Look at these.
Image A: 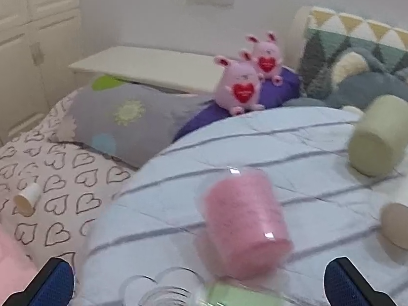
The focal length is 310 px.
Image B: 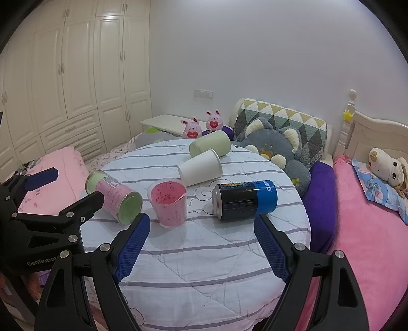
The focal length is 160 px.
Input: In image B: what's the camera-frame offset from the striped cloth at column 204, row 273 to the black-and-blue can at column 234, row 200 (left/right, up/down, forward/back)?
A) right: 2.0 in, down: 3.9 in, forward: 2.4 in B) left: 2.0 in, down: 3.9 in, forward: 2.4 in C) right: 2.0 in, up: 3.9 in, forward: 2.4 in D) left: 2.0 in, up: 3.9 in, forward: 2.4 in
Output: C) right: 2.0 in, up: 3.9 in, forward: 2.4 in
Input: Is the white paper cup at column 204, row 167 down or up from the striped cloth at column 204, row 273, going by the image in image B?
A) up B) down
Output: A) up
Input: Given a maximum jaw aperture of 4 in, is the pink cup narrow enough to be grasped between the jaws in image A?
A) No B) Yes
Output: B) Yes
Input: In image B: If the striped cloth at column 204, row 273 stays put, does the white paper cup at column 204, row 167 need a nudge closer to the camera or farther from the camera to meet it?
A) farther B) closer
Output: B) closer
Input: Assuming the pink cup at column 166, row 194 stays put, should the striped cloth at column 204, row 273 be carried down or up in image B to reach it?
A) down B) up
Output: B) up
